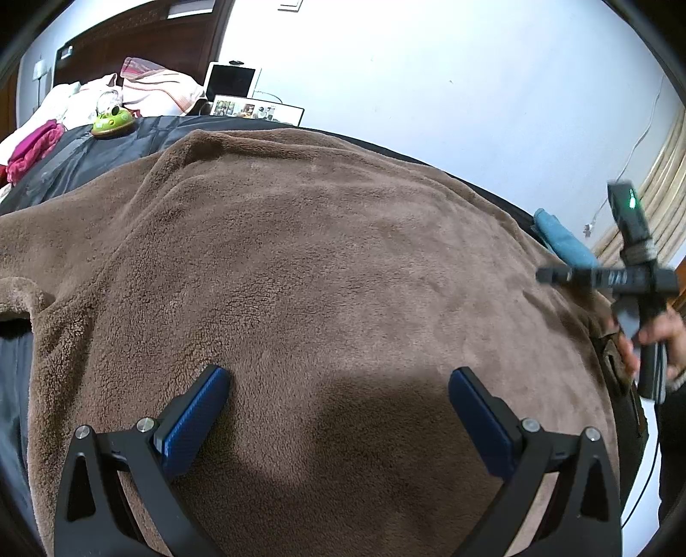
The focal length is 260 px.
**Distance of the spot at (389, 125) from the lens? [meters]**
0.818 m.

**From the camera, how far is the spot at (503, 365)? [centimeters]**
16.3 cm.

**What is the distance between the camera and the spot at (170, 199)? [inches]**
6.2 in.

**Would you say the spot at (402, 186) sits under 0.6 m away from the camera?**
Yes.

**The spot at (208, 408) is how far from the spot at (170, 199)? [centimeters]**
15.0 cm.

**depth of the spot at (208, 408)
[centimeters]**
9.0 cm.

